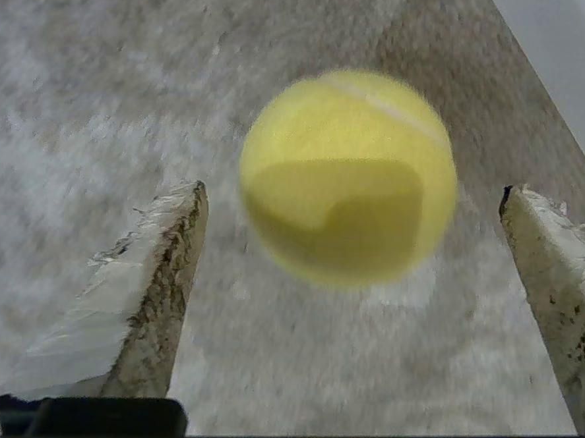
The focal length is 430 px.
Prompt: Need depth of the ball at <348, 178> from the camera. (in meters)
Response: 0.115 meters or so.

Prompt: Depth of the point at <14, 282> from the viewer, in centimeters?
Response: About 21.4 centimeters.

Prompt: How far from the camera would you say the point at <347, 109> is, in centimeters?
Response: It's about 11.3 centimeters away.

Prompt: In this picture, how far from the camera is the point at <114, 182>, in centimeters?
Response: The camera is 18.8 centimeters from the point at <114, 182>.

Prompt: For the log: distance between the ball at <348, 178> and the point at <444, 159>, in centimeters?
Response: The distance is about 3.0 centimeters.

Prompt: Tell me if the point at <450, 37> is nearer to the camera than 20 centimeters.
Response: yes

